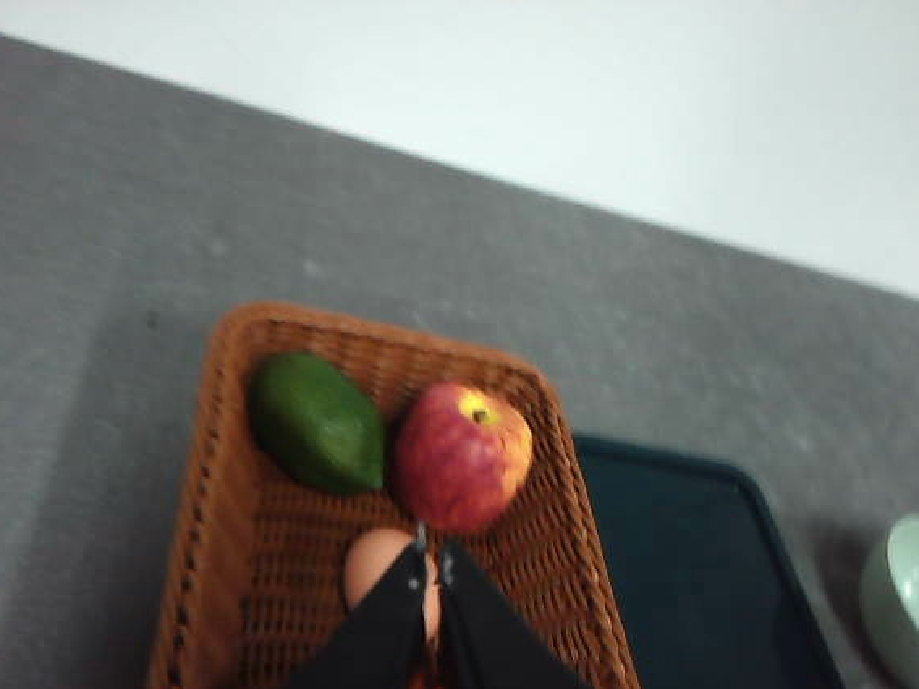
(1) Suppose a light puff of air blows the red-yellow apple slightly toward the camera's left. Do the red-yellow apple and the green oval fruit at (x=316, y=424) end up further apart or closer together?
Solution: closer together
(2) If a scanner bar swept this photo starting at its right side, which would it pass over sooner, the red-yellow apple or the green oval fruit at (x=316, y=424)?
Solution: the red-yellow apple
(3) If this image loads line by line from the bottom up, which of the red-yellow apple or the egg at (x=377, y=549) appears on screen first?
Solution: the egg
